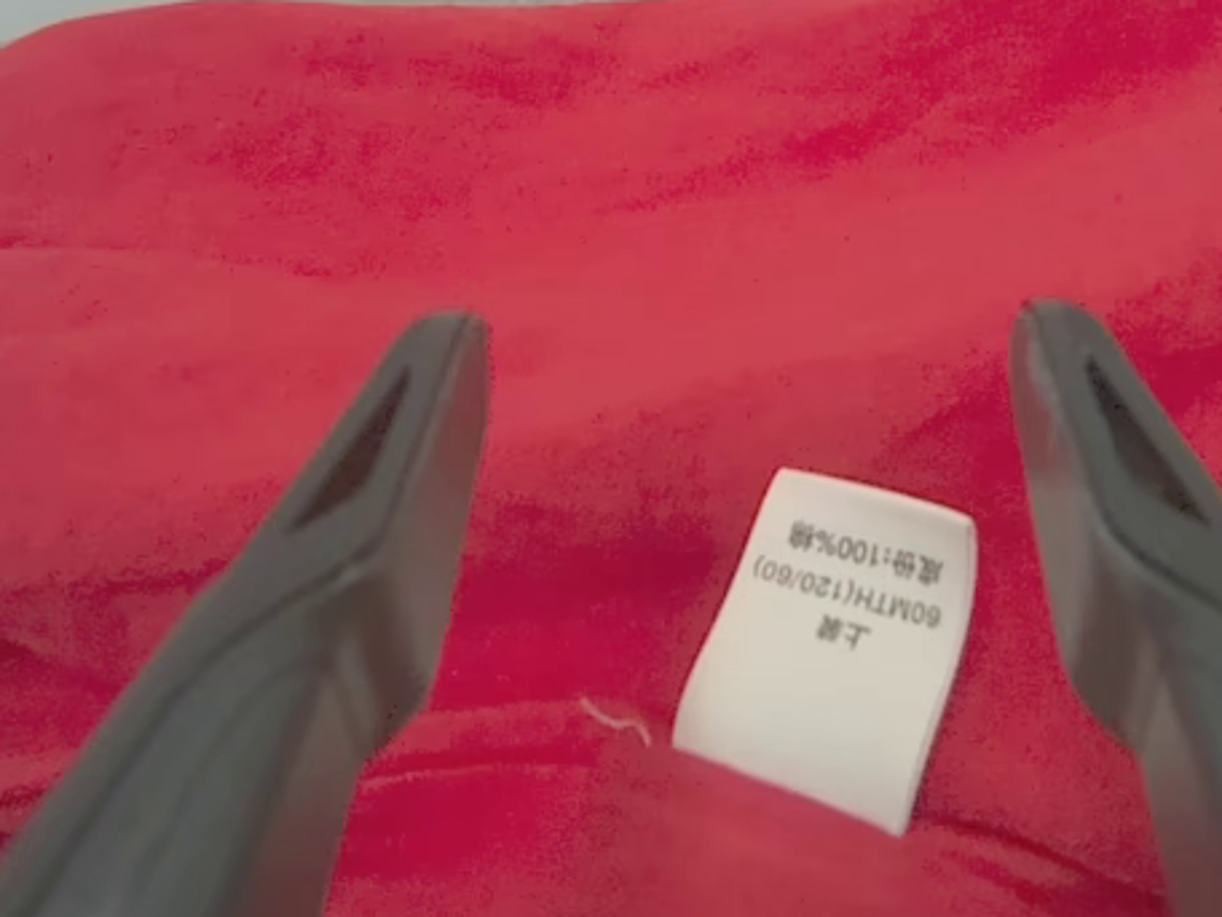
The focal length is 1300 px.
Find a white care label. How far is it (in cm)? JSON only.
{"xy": [824, 677], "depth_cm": 13.4}
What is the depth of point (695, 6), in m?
0.246
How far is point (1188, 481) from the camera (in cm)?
8.9
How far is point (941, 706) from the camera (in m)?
0.129
